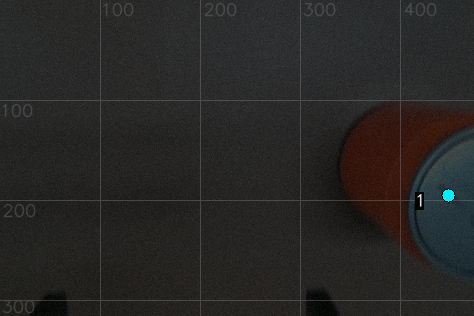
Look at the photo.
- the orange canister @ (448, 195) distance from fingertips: 35 cm
